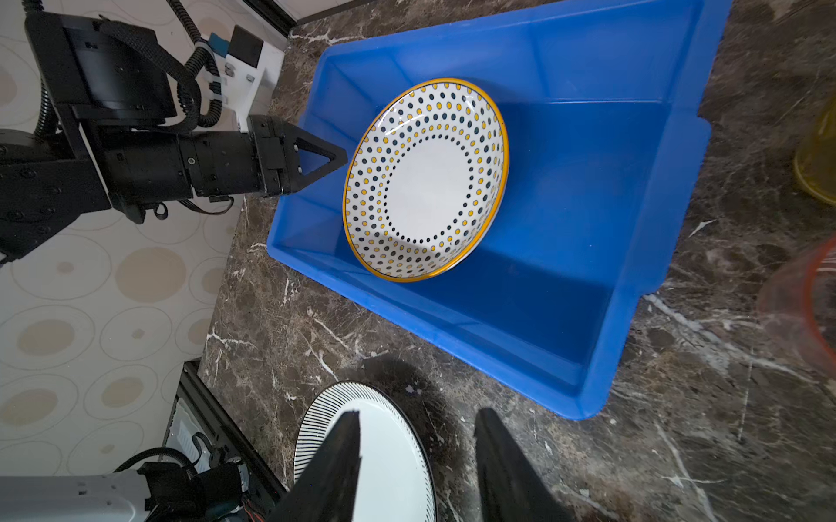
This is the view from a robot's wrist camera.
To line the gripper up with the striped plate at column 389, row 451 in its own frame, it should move 3.0cm to the left and 23.5cm down.
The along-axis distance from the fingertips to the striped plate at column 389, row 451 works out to 13.7cm.
